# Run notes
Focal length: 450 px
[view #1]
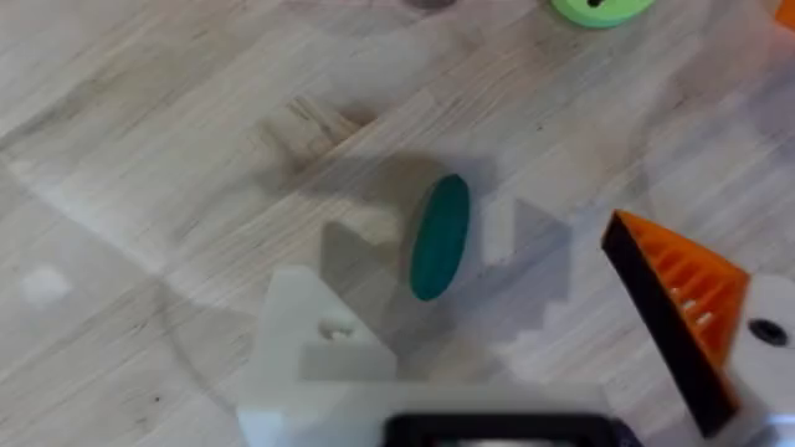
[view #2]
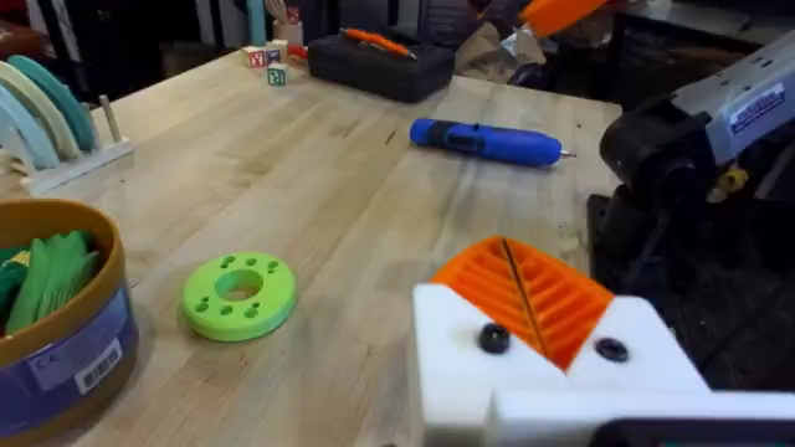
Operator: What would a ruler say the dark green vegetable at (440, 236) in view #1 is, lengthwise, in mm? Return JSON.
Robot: {"value_mm": 92}
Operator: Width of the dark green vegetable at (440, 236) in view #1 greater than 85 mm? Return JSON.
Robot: {"value": false}
